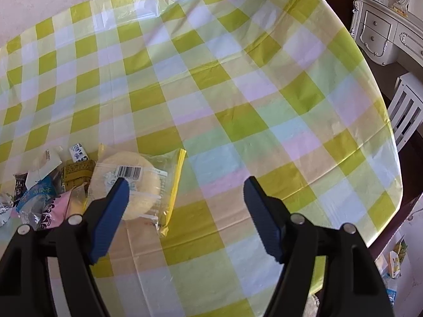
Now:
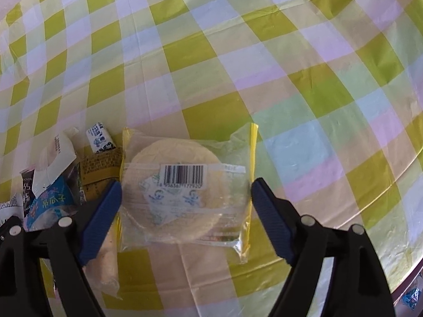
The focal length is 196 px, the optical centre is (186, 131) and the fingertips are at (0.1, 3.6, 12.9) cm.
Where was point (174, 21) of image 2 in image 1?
[139, 73]
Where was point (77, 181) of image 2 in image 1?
[60, 180]
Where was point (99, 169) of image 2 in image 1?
[77, 171]
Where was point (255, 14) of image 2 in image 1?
[200, 68]
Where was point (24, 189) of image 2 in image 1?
[16, 186]
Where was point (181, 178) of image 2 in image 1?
[127, 173]
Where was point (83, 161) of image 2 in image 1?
[66, 166]
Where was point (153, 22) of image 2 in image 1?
[125, 73]
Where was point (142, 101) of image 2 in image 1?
[110, 131]
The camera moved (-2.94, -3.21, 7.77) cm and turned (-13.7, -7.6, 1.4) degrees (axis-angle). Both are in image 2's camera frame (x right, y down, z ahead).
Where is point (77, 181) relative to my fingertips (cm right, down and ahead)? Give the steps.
In image 1: (60, 180)
Lens distortion: too large to triangulate
Depth ≈ 15.7 cm
Right of the camera ≈ -10.1 cm
Down from the camera ≈ 4.6 cm
From the fingertips = (right, down, depth) - fingertips = (-10.1, 4.6, 15.7) - (0.1, 3.6, 12.9) = (-10.2, 1.0, 2.8) cm
If I closed now, would that point be between the fingertips? no
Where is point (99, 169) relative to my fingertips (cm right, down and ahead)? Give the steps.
In image 1: (77, 171)
Lens distortion: too large to triangulate
Depth ≈ 14.8 cm
Right of the camera ≈ -7.2 cm
Down from the camera ≈ 3.2 cm
From the fingertips = (right, down, depth) - fingertips = (-7.2, 3.2, 14.8) - (0.1, 3.6, 12.9) = (-7.3, -0.4, 1.9) cm
If I closed now, would that point be between the fingertips? no
